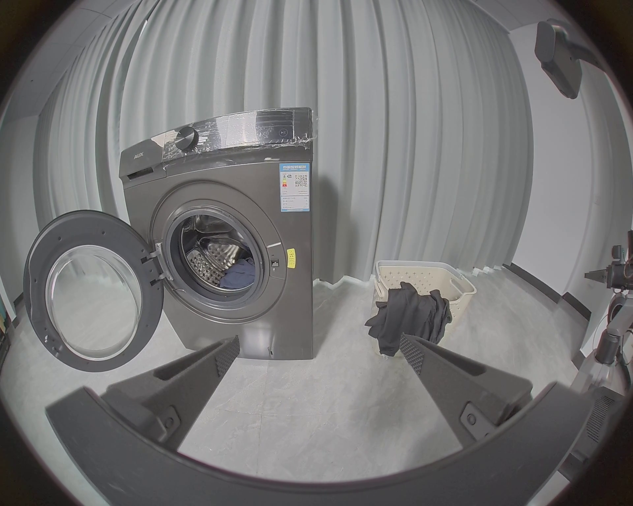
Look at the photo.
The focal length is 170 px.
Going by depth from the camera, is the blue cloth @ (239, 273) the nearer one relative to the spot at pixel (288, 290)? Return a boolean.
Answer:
False
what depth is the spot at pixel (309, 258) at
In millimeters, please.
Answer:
445
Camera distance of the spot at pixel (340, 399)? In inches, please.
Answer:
19.3
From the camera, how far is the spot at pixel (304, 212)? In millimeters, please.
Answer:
397
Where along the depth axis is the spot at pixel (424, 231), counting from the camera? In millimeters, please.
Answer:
1049
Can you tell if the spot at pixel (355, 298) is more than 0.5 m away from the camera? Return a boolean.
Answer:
True
